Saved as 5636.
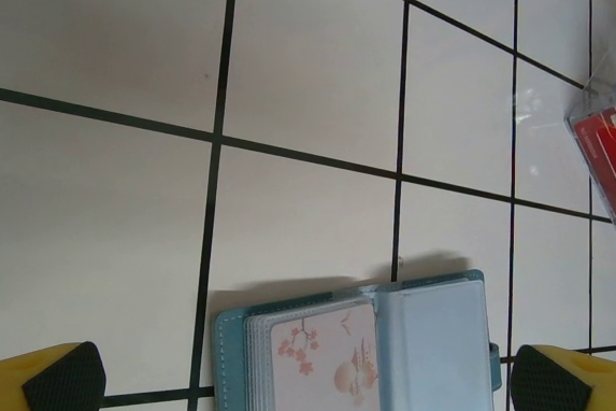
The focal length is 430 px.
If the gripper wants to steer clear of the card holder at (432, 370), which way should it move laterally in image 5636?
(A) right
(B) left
(B) left
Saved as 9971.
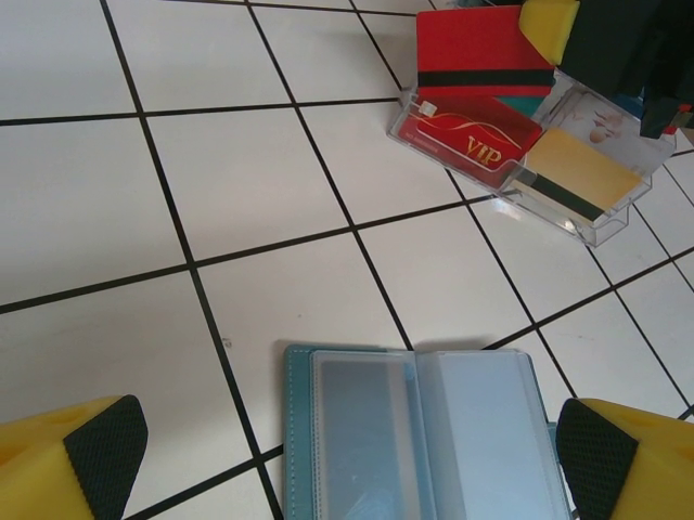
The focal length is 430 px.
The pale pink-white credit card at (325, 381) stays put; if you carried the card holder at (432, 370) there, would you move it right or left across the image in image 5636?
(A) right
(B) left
(B) left
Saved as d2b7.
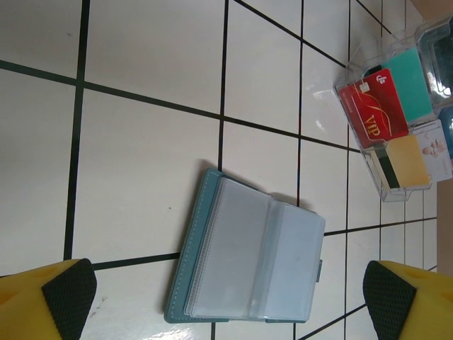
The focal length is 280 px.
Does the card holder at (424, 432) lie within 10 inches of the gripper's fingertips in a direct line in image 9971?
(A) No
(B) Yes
(B) Yes
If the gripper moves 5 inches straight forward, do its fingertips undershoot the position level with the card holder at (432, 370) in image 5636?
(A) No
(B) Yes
(A) No
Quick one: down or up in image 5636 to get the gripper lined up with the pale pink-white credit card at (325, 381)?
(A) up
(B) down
(B) down
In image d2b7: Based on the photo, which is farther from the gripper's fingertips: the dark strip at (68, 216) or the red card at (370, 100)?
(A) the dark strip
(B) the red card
(B) the red card
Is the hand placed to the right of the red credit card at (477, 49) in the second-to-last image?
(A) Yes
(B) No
(B) No
